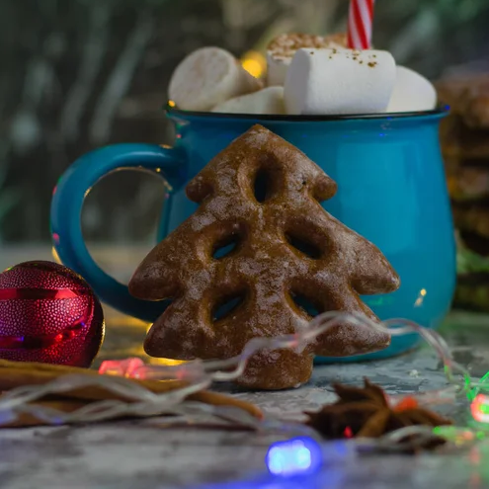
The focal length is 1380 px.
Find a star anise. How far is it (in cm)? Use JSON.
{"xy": [372, 416], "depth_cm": 35.1}
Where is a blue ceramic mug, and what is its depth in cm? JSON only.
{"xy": [362, 201], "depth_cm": 41.4}
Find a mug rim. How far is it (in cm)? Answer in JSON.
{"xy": [304, 117], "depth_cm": 40.6}
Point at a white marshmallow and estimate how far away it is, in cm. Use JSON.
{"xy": [339, 82], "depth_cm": 40.7}
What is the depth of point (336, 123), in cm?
40.9
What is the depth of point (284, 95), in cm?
41.9
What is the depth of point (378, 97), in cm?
41.1
